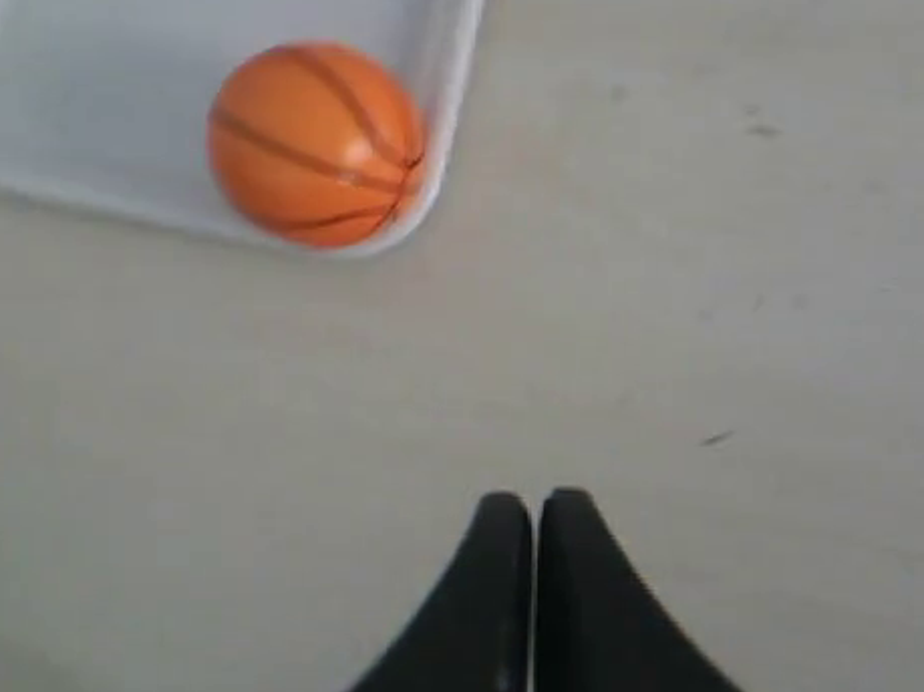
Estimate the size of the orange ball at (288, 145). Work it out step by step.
Physical size ~ 5.8 cm
Opposite edges: (210, 145), (423, 145)
Size in the image = 423 - 210 = 213 px
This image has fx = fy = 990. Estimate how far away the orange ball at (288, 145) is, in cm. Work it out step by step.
Depth = focal length * physical size / size in the image = 990 * 5.8 / 213 = 27.0 cm
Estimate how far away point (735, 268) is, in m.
0.287
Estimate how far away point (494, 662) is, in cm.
8.0
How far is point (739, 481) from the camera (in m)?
0.277
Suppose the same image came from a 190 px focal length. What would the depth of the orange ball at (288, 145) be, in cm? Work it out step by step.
Depth = focal length * physical size / size in the image = 190 * 5.8 / 213 = 5.2 cm
